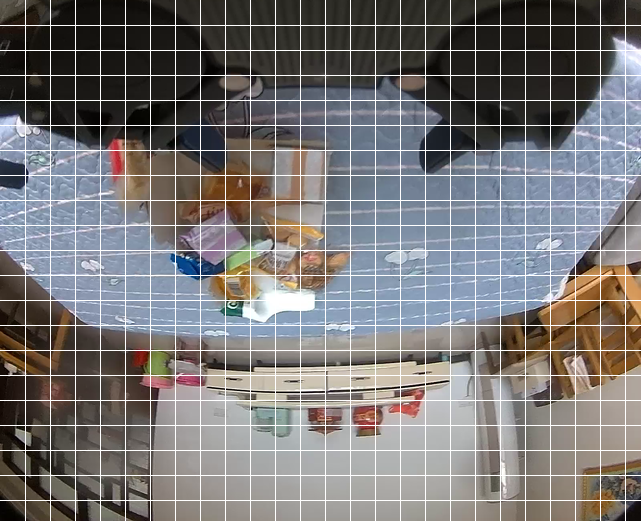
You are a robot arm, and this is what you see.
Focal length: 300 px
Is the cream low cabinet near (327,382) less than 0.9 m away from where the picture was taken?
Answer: nope
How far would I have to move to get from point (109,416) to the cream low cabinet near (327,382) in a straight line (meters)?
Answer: approx. 2.5 m
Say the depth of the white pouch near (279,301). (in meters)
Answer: approx. 0.5 m
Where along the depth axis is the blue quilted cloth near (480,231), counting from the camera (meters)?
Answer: approx. 0.4 m
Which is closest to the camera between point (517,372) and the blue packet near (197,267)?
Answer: the blue packet near (197,267)
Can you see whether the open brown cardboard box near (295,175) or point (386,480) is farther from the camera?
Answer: point (386,480)
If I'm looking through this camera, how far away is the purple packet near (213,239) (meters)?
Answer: approx. 0.3 m
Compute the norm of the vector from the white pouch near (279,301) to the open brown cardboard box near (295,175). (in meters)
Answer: approx. 0.3 m
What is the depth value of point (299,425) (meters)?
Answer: approx. 2.3 m
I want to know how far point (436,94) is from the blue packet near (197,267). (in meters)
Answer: approx. 0.3 m
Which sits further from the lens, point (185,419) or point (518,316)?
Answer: point (185,419)
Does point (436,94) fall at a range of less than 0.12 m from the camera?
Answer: yep
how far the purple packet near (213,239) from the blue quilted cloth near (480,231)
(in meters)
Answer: approx. 0.3 m
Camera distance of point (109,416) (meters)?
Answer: approx. 2.2 m
